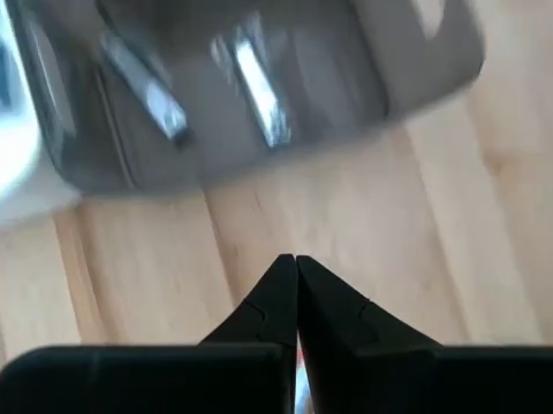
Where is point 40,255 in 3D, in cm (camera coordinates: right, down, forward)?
(-14.2, 2.9, 21.8)

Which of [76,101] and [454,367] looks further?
[76,101]

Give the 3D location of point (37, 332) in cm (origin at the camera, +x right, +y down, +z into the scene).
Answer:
(-14.2, 7.5, 21.2)

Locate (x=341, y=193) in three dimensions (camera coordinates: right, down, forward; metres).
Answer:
(0.041, -0.008, 0.239)

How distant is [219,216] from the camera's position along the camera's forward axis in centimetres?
23.0

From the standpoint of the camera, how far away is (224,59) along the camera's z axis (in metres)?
0.24

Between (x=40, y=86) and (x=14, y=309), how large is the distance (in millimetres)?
137

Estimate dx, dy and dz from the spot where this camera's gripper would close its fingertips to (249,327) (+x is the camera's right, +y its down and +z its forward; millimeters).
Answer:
(-11, 1, -45)

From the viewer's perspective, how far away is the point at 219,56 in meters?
0.24

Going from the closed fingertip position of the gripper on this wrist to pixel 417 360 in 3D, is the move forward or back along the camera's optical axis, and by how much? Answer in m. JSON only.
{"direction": "back", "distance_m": 0.072}

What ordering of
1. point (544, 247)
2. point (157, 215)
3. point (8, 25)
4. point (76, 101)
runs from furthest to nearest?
point (544, 247) → point (157, 215) → point (76, 101) → point (8, 25)

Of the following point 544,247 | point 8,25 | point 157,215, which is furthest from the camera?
point 544,247

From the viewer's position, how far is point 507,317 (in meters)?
0.24

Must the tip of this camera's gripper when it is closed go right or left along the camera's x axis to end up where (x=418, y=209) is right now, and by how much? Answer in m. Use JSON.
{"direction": "right", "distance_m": 0.085}

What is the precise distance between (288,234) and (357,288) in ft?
0.18

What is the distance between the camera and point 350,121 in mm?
244

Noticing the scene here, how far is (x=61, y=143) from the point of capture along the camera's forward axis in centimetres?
15.9

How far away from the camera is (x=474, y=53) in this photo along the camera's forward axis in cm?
17.3

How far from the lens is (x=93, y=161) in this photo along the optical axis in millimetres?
190

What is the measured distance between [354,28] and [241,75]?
83 millimetres

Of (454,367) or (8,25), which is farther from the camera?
(8,25)

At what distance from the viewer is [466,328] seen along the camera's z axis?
23.7cm

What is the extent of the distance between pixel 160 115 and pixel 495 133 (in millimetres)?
218

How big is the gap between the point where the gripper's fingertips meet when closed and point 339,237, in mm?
131

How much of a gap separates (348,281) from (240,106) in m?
0.13

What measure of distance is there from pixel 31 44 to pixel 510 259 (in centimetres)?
29.4

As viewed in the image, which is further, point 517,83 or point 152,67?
point 517,83
